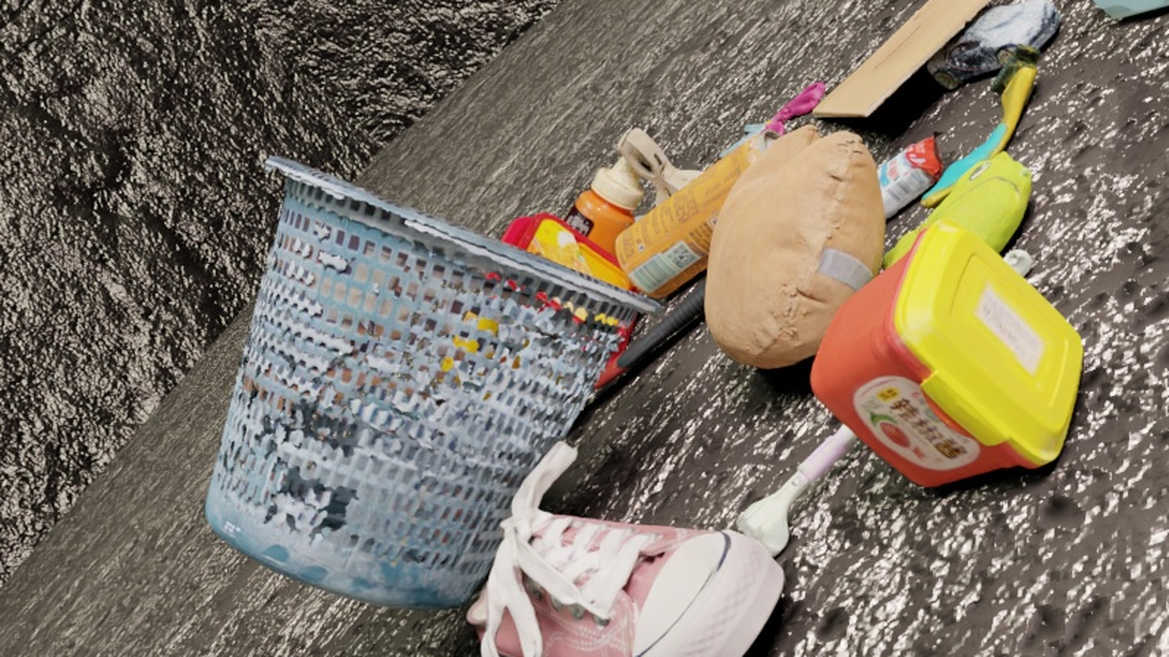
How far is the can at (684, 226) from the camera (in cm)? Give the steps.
Edge pixels: (618, 262), (771, 140)
Physical size parallel to the image plane ≈ 14.0 cm
Size in pixels = √((771 - 618)² + (262 - 140)²) = 196 px
Focal length ≈ 1350 px
Distance = focal length · physical size / size in pixels = 1350 · 14.0 / 196 = 96.4 cm
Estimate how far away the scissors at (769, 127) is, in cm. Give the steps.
Edge pixels: (724, 156), (824, 82)
Physical size parallel to the image plane ≈ 10.4 cm
Size in pixels = √((824 - 724)² + (156 - 82)²) = 124 px
Distance = focal length · physical size / size in pixels = 1350 · 10.4 / 124 = 113.2 cm
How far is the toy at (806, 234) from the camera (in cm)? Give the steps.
Edge pixels: (866, 144), (717, 344)
Physical size parallel to the image plane ≈ 14.4 cm
Size in pixels = √((866 - 717)² + (344 - 144)²) = 249 px
Distance = focal length · physical size / size in pixels = 1350 · 14.4 / 249 = 78.1 cm
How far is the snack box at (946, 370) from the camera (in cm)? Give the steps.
Edge pixels: (864, 286), (1052, 461)
Physical size parallel to the image plane ≈ 10.5 cm
Size in pixels = √((1052 - 864)² + (461 - 286)²) = 257 px
Distance = focal length · physical size / size in pixels = 1350 · 10.5 / 257 = 55.2 cm
